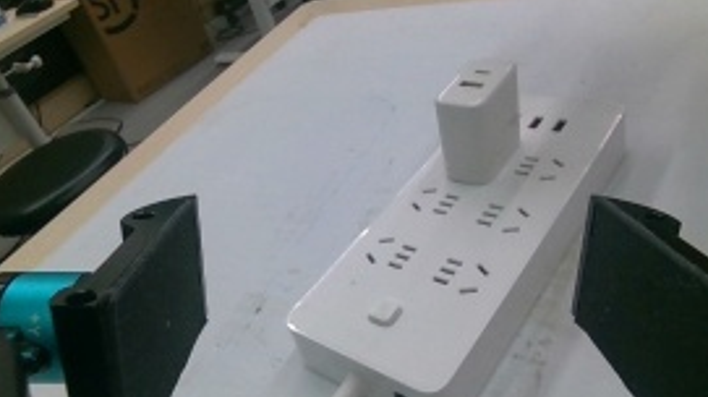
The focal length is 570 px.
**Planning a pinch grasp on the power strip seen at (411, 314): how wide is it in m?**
about 0.088 m

